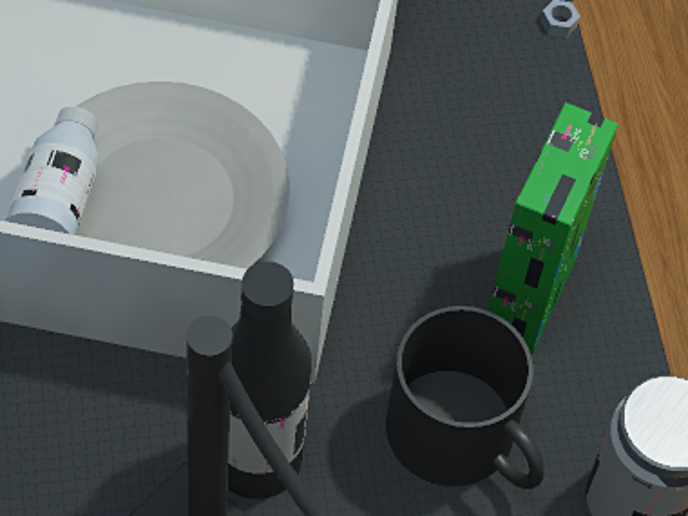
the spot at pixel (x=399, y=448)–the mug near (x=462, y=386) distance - 0.07 m.
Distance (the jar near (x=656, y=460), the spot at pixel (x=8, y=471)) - 0.43 m.
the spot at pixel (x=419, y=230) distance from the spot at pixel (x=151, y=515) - 0.30 m.
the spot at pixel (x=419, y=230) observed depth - 1.40 m.
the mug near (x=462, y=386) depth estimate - 1.33 m.
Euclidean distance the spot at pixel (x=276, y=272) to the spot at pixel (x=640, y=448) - 0.26 m.
